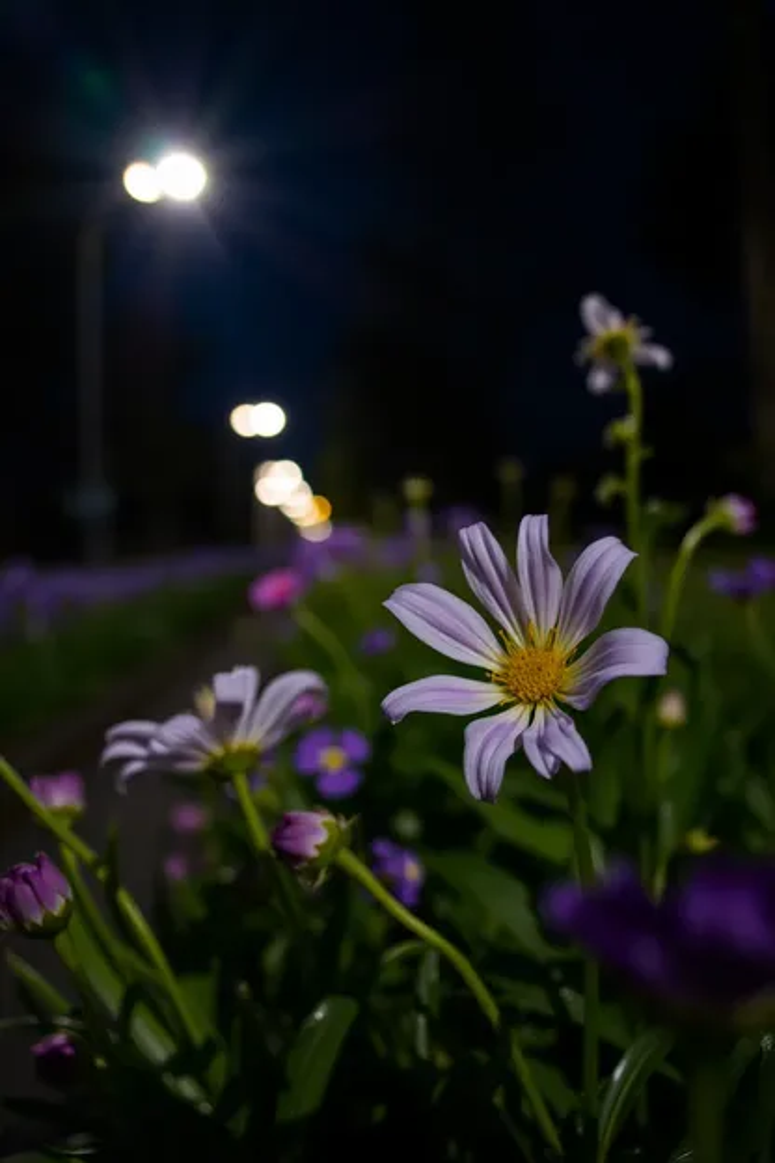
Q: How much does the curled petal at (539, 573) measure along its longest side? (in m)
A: 0.025 meters
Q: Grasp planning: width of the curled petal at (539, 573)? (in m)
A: 0.009 meters
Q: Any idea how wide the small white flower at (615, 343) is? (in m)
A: 0.033 meters
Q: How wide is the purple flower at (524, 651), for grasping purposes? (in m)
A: 0.060 meters
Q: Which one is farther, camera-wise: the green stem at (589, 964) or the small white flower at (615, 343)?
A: The small white flower
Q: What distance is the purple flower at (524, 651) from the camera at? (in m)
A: 0.369 meters
